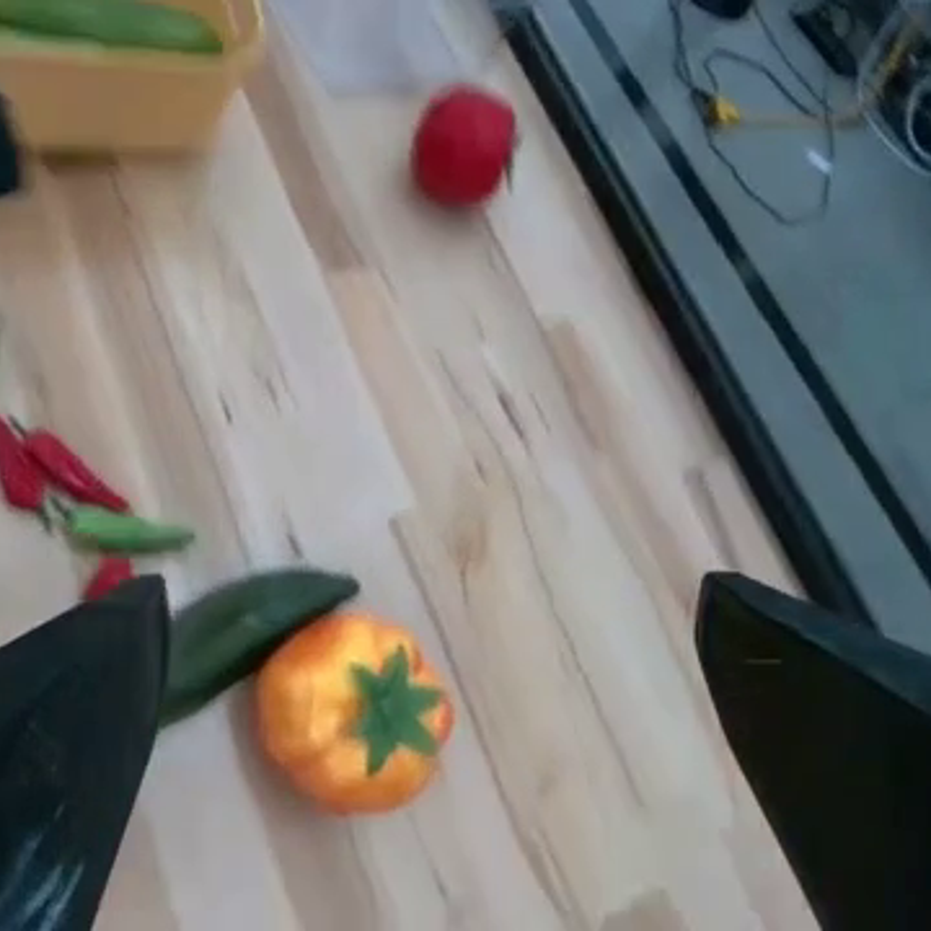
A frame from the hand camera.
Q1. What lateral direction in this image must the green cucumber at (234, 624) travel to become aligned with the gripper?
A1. right

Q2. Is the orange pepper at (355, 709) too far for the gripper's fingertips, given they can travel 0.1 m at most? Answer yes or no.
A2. yes

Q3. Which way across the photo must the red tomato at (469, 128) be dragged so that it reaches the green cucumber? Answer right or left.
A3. left

